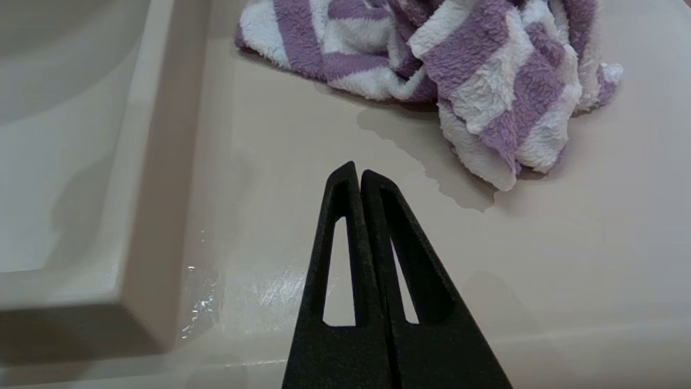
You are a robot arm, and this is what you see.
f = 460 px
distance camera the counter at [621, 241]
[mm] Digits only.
241
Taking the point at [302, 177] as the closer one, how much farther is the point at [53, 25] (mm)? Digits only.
118
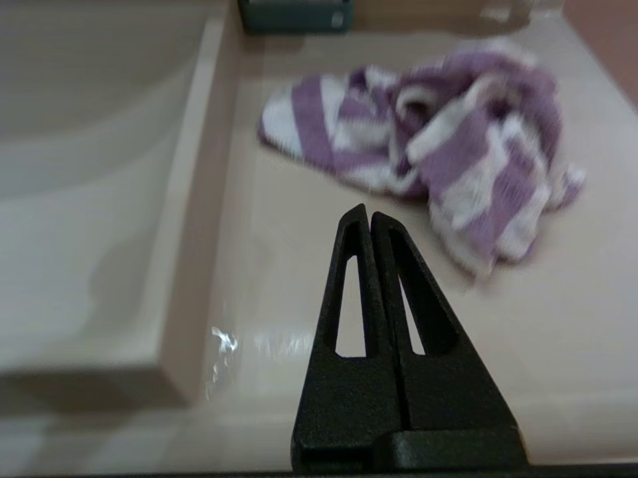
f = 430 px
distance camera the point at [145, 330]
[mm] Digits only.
205
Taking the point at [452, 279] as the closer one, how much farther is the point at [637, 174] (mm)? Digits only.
45
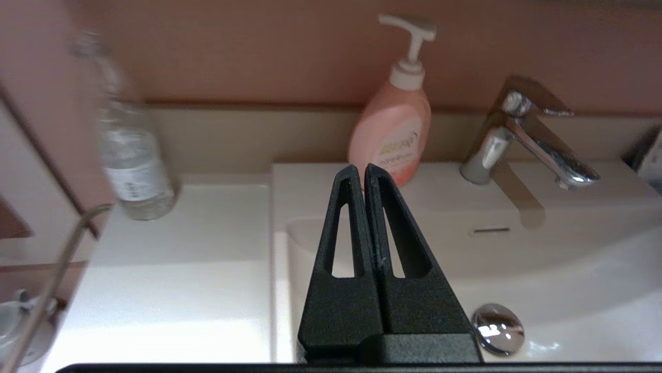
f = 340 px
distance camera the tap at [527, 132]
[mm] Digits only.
402
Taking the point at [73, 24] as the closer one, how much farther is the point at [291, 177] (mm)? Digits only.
128
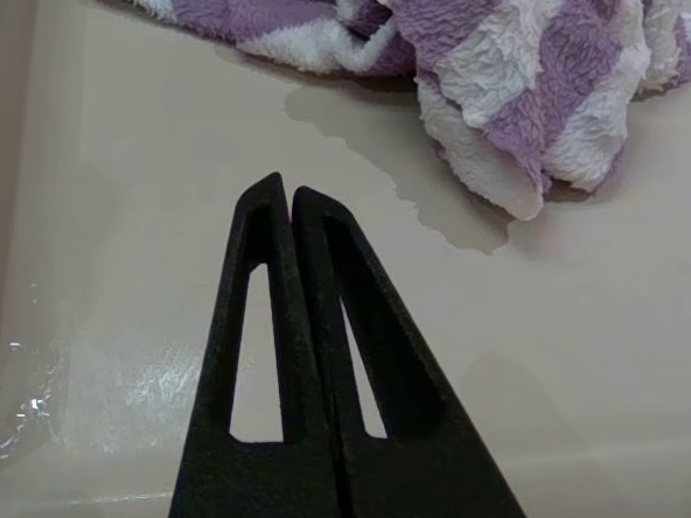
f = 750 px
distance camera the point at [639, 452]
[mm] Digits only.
231
